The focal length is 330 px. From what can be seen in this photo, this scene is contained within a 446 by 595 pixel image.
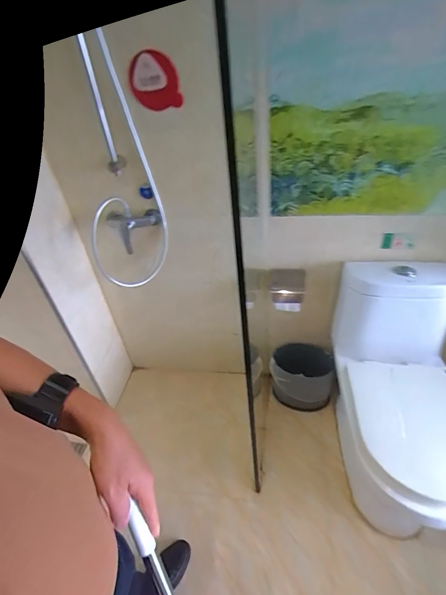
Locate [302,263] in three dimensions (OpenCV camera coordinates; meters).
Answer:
(0.306, -0.129, 1.267)

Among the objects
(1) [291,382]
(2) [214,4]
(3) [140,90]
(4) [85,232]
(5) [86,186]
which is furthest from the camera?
(1) [291,382]

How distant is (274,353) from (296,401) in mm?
245

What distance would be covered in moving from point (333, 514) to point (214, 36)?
150.0cm

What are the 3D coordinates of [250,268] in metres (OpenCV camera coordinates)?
(0.114, -0.121, 1.366)

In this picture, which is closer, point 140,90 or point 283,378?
point 140,90

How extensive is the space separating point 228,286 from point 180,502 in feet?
2.92

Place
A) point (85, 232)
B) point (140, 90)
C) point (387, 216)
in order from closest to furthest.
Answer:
point (140, 90), point (387, 216), point (85, 232)

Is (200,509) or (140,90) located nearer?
(140,90)

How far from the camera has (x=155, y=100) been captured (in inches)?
39.81

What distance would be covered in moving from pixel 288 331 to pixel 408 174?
78.5cm

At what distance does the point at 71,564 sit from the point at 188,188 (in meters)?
1.12

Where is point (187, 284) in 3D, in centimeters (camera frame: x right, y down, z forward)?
(-16.7, -6.0, 154.7)

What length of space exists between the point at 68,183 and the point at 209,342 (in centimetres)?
94.7

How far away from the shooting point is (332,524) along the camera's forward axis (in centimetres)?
124.0

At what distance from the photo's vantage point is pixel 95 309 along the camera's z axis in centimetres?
145.3

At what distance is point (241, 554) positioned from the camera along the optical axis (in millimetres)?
1182

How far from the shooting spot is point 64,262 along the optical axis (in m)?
1.27

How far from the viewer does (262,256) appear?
4.291 feet

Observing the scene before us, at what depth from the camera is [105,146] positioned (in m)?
1.09

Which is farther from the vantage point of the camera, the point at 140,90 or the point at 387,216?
the point at 387,216

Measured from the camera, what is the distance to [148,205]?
48.23 inches

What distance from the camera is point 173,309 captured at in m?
1.66
